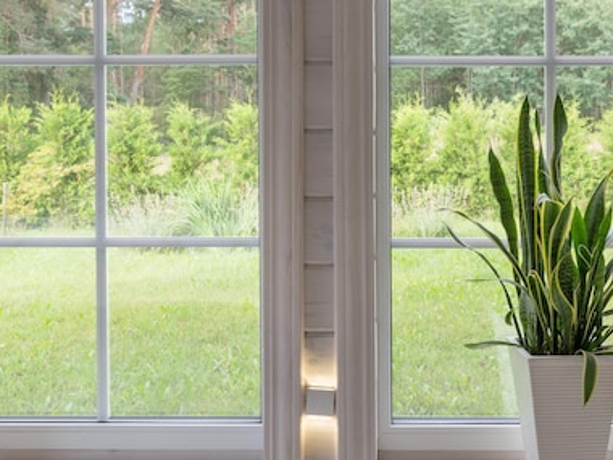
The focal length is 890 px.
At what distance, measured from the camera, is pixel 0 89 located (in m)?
2.71

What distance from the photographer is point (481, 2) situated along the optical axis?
8.49ft

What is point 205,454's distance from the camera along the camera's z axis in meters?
2.67

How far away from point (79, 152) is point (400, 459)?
1310 millimetres

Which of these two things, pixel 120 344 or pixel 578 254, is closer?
pixel 578 254

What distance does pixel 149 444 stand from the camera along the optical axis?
2.69 m

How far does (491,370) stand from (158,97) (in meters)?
1.28

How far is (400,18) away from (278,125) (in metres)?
0.56

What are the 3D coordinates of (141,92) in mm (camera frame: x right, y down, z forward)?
(-489, -408, 2676)

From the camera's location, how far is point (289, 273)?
236cm

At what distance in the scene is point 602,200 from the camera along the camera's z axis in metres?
2.30

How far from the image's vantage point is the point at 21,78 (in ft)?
8.87

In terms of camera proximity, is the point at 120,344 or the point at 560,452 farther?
the point at 120,344

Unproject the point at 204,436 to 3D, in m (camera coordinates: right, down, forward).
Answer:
(-0.30, 0.60, 2.67)

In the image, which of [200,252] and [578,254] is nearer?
[578,254]

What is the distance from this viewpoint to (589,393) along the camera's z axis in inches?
84.4

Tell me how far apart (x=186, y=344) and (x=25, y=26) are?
1.06 metres

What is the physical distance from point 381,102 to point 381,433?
971 mm

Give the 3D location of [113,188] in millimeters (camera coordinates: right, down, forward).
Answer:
(-571, -126, 2694)

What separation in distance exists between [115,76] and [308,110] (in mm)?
664

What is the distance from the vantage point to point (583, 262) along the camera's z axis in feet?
7.41
